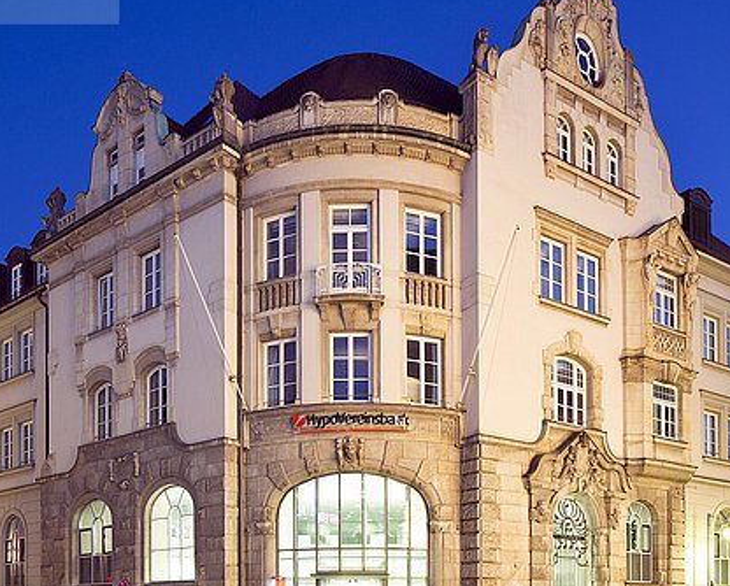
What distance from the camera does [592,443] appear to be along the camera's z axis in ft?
130

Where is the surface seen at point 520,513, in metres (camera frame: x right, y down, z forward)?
(4.43, 6.27, 36.96)

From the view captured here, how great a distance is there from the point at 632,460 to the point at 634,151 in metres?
10.5

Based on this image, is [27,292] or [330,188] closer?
[330,188]

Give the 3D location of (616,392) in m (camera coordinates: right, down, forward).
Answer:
(8.14, 3.20, 41.95)

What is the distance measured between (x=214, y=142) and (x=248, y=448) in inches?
347

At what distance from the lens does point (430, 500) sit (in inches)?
1398

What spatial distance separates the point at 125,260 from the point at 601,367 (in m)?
15.7

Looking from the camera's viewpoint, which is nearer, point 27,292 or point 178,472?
point 178,472

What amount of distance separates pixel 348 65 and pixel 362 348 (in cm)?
995

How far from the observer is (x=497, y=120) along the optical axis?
126ft

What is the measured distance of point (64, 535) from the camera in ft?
145

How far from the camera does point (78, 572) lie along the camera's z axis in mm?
43638

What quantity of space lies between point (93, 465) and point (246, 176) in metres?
11.7

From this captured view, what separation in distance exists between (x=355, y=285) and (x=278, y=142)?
182 inches

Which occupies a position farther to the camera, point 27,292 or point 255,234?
point 27,292

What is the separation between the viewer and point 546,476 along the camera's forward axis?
1487 inches

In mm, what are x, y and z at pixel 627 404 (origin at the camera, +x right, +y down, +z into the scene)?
(8527, 3621, 42183)

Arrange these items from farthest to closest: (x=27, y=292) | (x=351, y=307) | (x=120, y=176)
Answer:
1. (x=27, y=292)
2. (x=120, y=176)
3. (x=351, y=307)

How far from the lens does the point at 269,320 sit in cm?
3681

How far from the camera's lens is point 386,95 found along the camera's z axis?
121 ft

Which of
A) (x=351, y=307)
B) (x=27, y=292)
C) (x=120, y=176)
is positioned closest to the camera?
(x=351, y=307)

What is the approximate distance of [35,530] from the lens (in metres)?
48.8
